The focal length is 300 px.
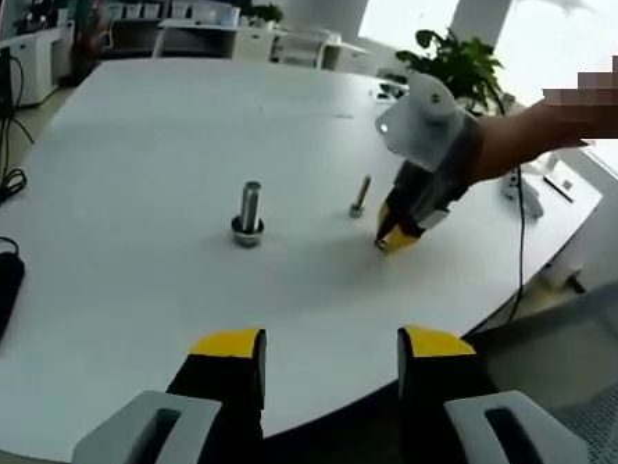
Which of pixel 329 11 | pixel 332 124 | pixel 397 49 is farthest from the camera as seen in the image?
pixel 329 11

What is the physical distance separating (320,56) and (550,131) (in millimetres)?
3176

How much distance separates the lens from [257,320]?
0.25 m

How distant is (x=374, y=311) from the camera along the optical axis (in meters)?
0.28

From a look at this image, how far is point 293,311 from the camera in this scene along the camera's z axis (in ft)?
0.86

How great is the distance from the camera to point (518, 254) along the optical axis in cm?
41.3

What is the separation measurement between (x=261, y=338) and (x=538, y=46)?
3.01 m

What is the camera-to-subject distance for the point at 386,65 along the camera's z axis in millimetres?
3265

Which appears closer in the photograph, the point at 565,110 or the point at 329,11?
the point at 565,110

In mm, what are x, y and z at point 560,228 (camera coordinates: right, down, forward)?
(636, 12, 547)

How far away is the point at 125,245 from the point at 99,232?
0.04 m

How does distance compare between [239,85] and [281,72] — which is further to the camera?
[281,72]

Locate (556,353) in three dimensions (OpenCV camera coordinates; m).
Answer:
(0.301, 0.165, 0.246)

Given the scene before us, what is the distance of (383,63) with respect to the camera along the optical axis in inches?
129.41

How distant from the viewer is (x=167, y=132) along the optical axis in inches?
17.87

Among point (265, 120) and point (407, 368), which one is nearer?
point (407, 368)

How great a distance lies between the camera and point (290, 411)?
19.3cm

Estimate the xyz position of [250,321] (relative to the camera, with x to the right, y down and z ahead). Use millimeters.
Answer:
(-51, 79, 245)

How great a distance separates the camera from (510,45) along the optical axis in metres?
1.83

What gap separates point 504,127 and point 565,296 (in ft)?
7.59

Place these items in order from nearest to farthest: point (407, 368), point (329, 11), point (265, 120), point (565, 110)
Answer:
point (407, 368)
point (565, 110)
point (265, 120)
point (329, 11)

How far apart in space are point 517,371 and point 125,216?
49.1cm

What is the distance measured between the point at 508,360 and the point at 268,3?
545.0 centimetres
